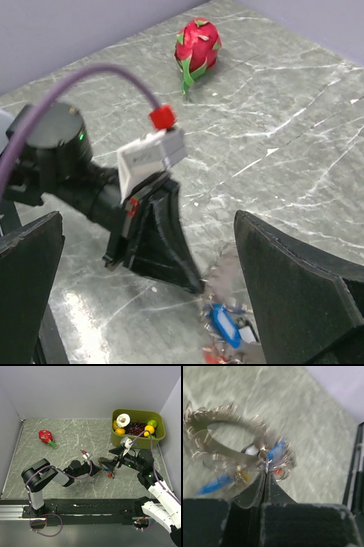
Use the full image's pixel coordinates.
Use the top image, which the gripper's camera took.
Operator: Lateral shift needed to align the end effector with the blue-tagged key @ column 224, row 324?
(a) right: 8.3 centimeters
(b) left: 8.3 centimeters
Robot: a
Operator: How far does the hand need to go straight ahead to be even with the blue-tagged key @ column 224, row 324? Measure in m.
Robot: 0.012 meters
